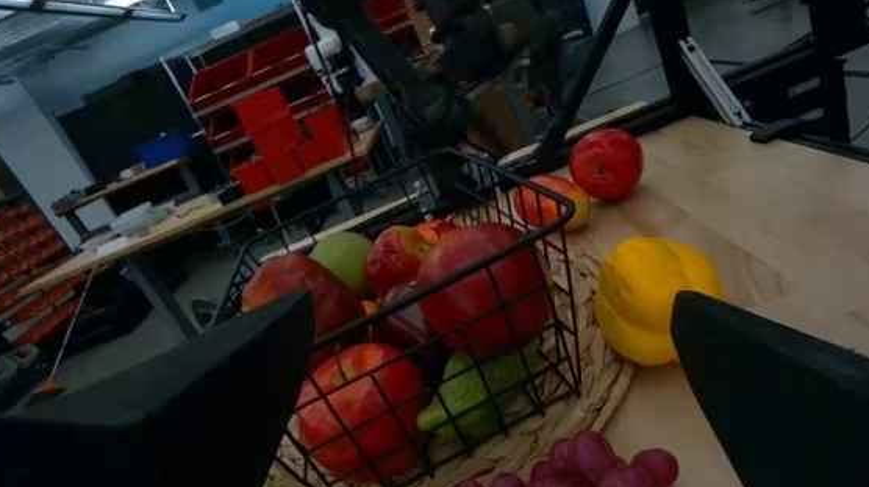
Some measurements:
<question>Tell me the end-effector-frame translation to the dark-red fruit located at (x=658, y=461). Report lengths in millimetres.</question>
<answer>83mm right, 126mm down and 88mm forward.</answer>
<question>How far from the tips of my gripper is the basket located at (x=519, y=387), in millimetres?</question>
<answer>236mm.</answer>
